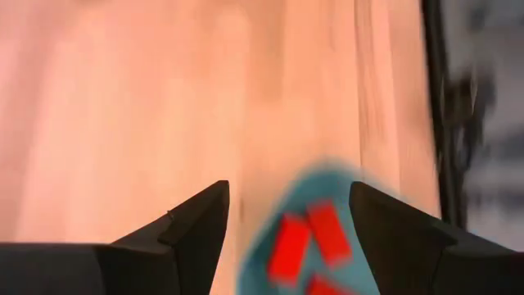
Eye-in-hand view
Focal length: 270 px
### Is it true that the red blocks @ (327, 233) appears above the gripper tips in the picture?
no

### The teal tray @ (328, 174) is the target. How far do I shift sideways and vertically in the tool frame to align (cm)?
right 6.4, down 7.7

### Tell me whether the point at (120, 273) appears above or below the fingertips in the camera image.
below

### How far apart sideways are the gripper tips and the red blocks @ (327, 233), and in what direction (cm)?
right 6.1

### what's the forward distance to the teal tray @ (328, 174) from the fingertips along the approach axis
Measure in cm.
18.6

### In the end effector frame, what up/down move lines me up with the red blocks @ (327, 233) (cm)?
down 13.4

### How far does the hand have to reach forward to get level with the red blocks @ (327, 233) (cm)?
15.2

